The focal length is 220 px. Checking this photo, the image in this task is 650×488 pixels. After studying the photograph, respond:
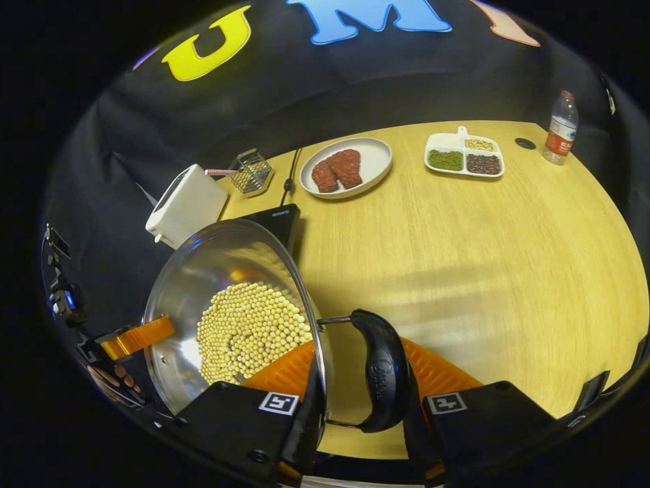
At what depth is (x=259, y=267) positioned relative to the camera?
218mm

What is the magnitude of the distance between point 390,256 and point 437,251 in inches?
2.69

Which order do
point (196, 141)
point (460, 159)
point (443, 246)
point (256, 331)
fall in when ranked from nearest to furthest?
point (256, 331), point (443, 246), point (460, 159), point (196, 141)

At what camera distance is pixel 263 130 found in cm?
55.2

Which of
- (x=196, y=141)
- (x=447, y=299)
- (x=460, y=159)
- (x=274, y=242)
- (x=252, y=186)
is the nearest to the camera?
(x=274, y=242)

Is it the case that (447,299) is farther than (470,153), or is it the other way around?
(470,153)

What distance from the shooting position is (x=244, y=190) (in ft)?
1.710

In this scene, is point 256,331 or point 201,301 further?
point 201,301

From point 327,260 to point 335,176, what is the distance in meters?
0.201

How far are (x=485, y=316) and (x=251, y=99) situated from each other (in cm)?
73.4

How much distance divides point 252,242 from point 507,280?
0.303 metres

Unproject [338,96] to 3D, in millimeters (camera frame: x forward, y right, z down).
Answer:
(444, 13, -434)

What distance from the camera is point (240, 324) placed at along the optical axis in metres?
0.215

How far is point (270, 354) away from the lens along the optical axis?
0.182 meters

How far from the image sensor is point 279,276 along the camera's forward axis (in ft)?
0.667

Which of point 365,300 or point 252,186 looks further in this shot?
point 252,186

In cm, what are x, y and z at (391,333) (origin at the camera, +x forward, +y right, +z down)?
(9.8, 3.2, 5.2)

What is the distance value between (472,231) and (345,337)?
243 mm

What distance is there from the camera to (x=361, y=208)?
37.1 centimetres

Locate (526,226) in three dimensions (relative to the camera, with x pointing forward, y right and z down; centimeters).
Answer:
(21.9, 29.5, -3.4)

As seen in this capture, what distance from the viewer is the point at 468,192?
0.296 metres

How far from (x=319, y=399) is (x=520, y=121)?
2.614 feet

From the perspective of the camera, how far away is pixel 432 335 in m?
0.212
